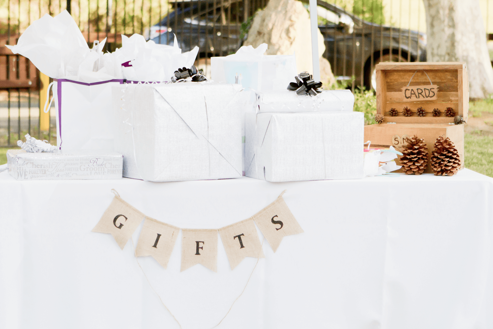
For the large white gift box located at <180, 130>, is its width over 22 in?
nope

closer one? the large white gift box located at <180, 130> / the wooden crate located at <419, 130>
large white gift box

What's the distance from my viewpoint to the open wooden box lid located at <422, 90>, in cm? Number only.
306.4

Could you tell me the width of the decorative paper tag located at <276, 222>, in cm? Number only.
12.4

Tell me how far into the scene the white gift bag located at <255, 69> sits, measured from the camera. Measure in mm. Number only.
2692

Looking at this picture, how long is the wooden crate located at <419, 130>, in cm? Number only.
37.8

